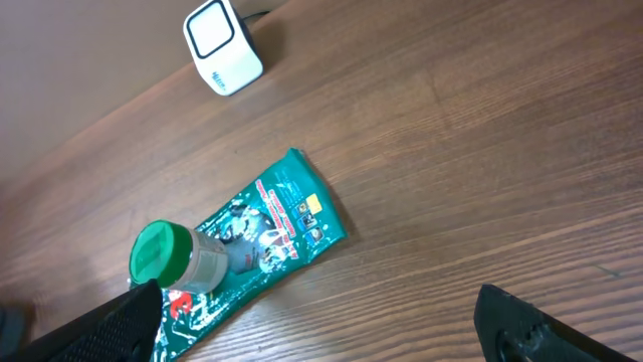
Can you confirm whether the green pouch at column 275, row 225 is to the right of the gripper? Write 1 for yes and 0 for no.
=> 0
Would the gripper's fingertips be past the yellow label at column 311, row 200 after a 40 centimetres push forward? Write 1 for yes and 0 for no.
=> 1
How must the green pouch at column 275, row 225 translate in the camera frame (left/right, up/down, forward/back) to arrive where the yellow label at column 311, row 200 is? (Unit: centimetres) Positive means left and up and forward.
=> [-4, 3, -1]
